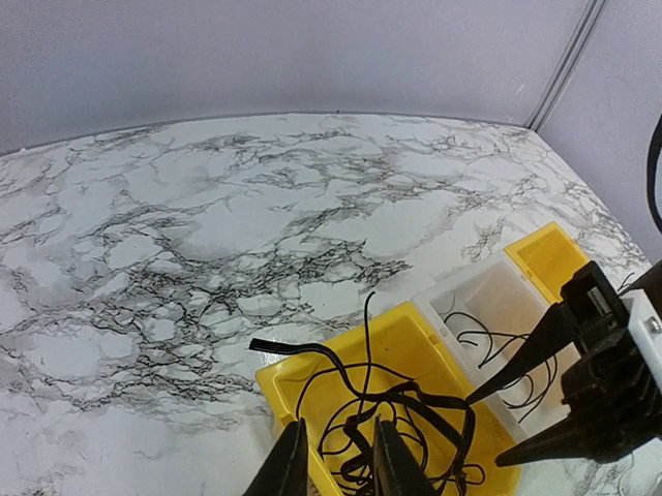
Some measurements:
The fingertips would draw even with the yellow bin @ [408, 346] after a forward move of 131 mm.
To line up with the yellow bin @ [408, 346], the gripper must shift right.
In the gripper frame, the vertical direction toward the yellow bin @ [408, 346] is down.
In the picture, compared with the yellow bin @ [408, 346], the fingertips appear lower.
